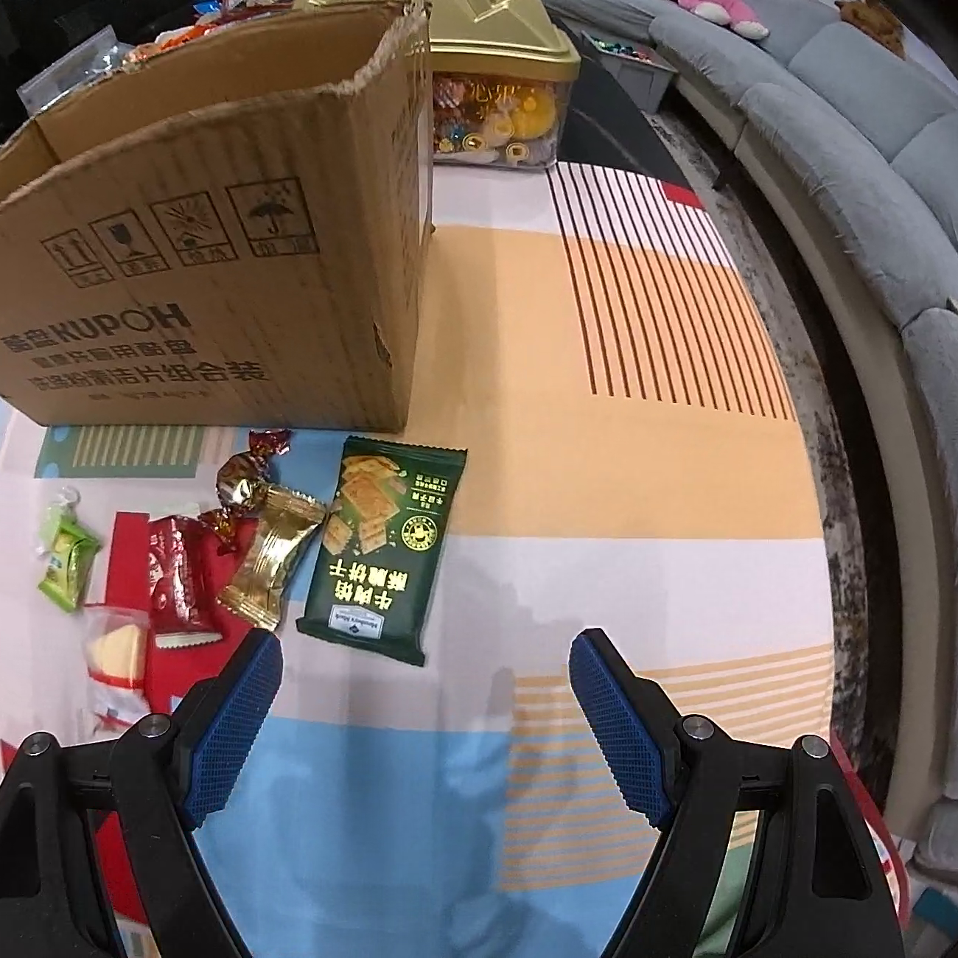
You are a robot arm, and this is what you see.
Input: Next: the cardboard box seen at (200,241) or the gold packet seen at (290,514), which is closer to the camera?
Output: cardboard box
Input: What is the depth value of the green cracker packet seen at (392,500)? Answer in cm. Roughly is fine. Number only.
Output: 19
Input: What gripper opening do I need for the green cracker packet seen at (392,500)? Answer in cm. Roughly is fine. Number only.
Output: 5
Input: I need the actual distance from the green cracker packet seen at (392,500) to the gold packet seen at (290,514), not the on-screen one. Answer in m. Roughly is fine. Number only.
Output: 0.04
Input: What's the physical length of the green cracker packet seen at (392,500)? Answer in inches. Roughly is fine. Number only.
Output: 3
